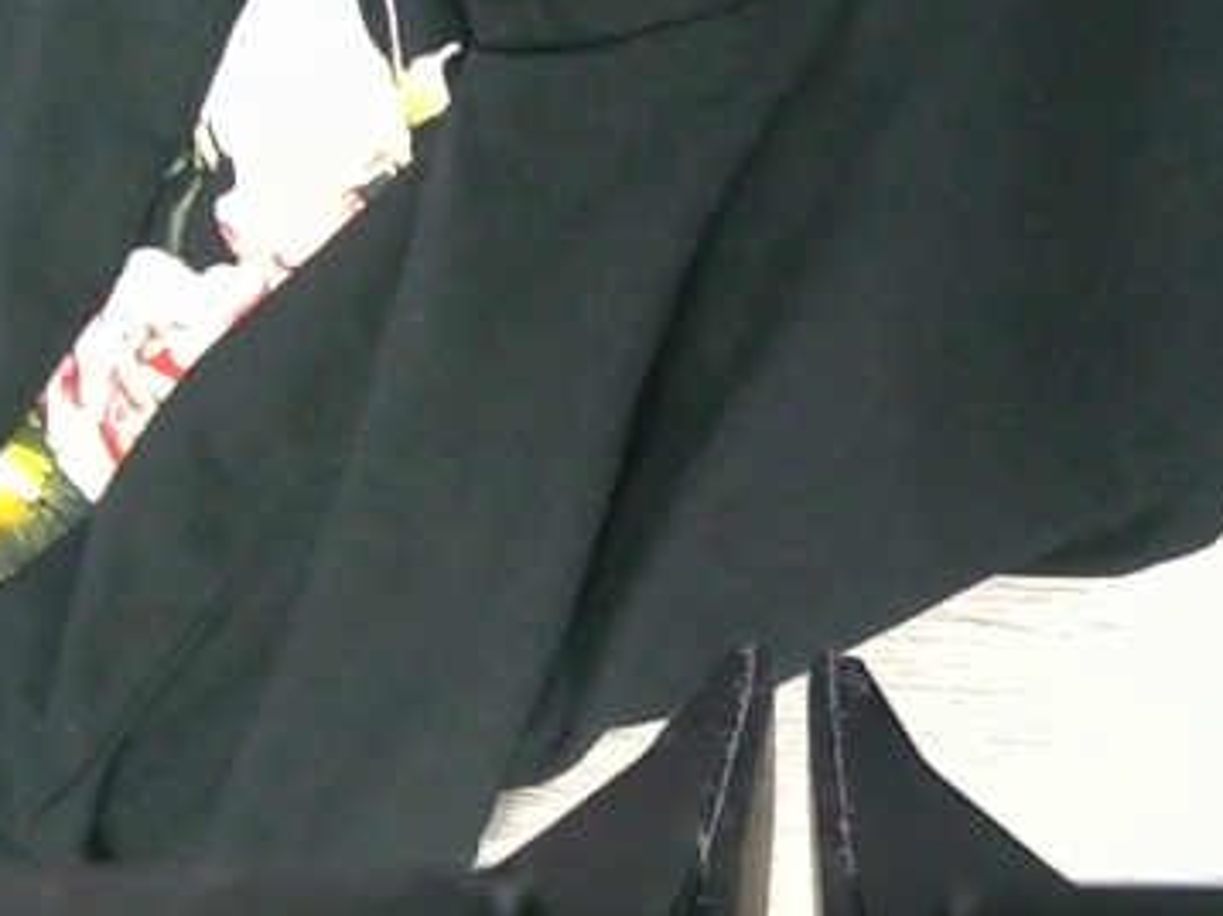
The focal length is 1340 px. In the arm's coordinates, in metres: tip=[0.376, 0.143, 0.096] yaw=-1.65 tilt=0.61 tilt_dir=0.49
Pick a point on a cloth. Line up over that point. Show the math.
Cloth: pixel (968, 83)
Going straight down, the gripper lands at: (941, 489)
Error right in the image ≈ 0.002 m
Error up in the image ≈ 0.059 m
Image right, in the arm's axes = (cos(yaw), sin(yaw)) = (cos(-1.65), sin(-1.65)) = (-0.079, -0.997)
Image up, in the arm's axes = (-sin(yaw), cos(yaw)) = (0.997, -0.079)
Move = error right * image right + error up * image up = 0.002 * (-0.079, -0.997) + 0.059 * (0.997, -0.079) = (0.059, -0.007) m
Target = tip + move = (0.376, 0.143) + (0.059, -0.007) = (0.435, 0.136) m
Distance to move = sqrt(0.059^2 + (-0.007)^2) = 0.059 m
Lined up to begin with (within 0.02 m)? 0.059 >= 0.02, so no
